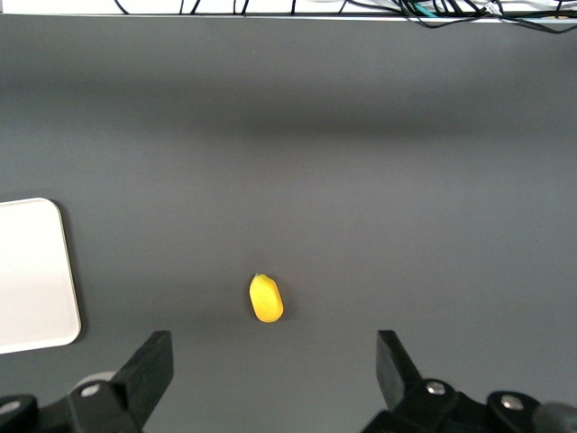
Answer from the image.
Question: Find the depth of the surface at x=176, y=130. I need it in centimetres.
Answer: around 58.2 cm

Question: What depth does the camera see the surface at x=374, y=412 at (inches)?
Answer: around 27.5 in

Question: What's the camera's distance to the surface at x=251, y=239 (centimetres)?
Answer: around 60.6 cm

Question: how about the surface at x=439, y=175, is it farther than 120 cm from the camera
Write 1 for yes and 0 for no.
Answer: 0

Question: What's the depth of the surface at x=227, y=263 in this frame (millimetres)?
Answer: around 612 mm

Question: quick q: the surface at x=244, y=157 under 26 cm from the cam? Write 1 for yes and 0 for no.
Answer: 0

